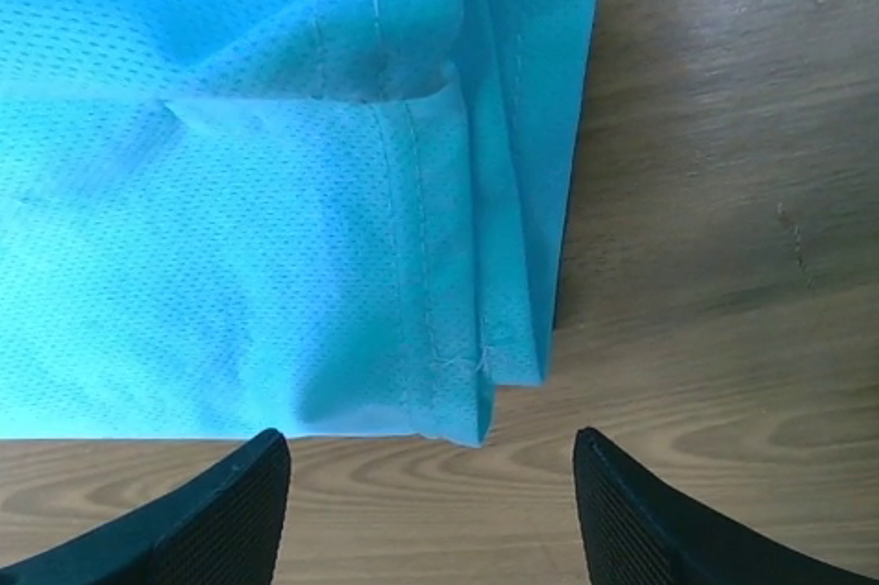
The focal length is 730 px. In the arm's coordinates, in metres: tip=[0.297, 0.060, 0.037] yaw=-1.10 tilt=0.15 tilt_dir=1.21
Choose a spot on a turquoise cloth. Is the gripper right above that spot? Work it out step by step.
Turquoise cloth: at (215, 167)
Going straight down, the gripper lands at: (430, 419)
Gap right in the picture ≈ -0.038 m
Gap up in the picture ≈ 0.052 m
Picture right, in the arm's axes = (cos(yaw), sin(yaw)) = (cos(-1.10), sin(-1.10)) = (0.454, -0.891)
Picture up, in the arm's axes = (-sin(yaw), cos(yaw)) = (0.891, 0.454)
Move = gap right × picture right + gap up × picture up = -0.038 × (0.454, -0.891) + 0.052 × (0.891, 0.454) = (0.029, 0.057) m
Goal = tip + move = (0.297, 0.060) + (0.029, 0.057) = (0.326, 0.117) m
Distance to move = √(0.029² + 0.057²) = 0.064 m
Lined up (within 0.02 m)? 0.064 ≥ 0.02, so no
